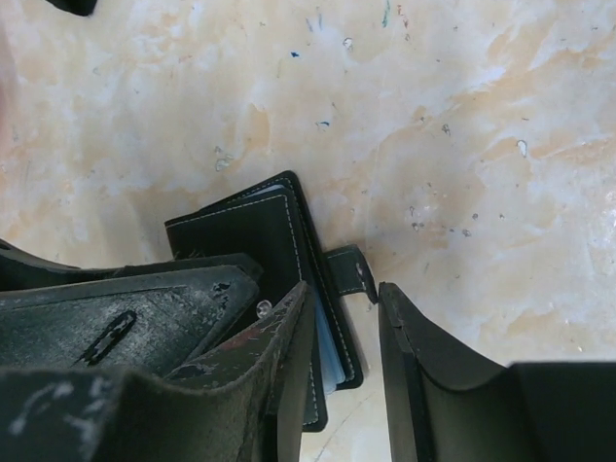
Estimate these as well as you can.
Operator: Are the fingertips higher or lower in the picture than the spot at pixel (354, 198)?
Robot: Lower.
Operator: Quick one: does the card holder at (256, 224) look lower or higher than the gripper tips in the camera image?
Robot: Higher.
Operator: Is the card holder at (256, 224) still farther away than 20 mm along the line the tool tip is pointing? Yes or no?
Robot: Yes.
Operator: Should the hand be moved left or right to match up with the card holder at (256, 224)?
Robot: Left.
